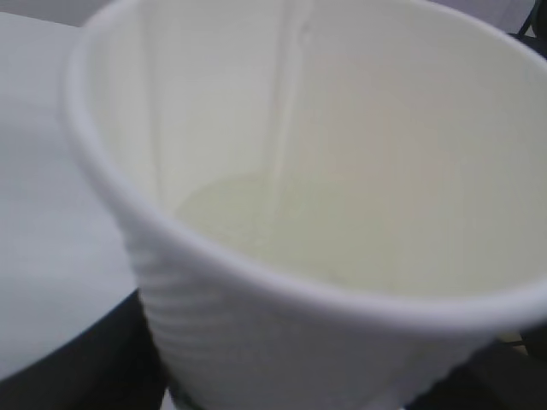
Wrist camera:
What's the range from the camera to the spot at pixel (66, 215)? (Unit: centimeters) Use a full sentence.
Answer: Seen from the camera, the spot at pixel (66, 215) lies at a depth of 28.1 cm.
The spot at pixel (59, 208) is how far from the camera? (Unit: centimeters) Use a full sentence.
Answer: The camera sees the spot at pixel (59, 208) at a depth of 28.3 cm.
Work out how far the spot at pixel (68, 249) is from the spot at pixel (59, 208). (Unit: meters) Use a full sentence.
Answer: A straight line from the spot at pixel (68, 249) to the spot at pixel (59, 208) would be 0.036 m long.
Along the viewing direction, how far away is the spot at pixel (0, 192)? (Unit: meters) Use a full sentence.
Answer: The spot at pixel (0, 192) sits 0.275 m from the camera.
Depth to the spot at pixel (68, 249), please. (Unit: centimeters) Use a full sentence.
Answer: From the lens, the spot at pixel (68, 249) is about 26.3 cm away.
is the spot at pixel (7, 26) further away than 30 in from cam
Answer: nope
